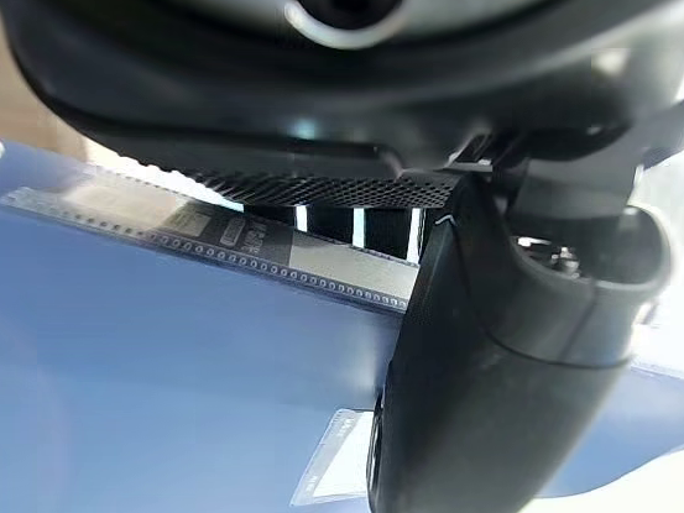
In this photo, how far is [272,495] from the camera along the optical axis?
152 mm

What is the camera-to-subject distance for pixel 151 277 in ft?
0.291

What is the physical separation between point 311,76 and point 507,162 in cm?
3.0

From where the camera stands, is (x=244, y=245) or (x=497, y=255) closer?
(x=497, y=255)

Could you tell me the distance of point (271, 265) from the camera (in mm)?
87

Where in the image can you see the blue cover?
[118,402]

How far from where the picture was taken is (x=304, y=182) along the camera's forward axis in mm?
75

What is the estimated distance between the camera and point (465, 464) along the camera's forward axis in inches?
2.75

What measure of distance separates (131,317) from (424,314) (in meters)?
0.073

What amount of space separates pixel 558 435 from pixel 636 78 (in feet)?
0.186

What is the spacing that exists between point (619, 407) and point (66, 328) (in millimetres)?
174

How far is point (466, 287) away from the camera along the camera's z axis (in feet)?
0.196

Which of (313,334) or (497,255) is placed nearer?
(497,255)

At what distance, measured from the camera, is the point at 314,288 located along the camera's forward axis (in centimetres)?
8.6

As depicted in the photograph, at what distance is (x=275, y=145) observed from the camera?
63 millimetres

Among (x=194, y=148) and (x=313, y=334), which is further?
(x=313, y=334)

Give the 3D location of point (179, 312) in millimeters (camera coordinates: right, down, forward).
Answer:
(-40, 14, 96)

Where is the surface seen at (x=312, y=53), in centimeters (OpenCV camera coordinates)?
(-0.4, -2.6, 5.1)
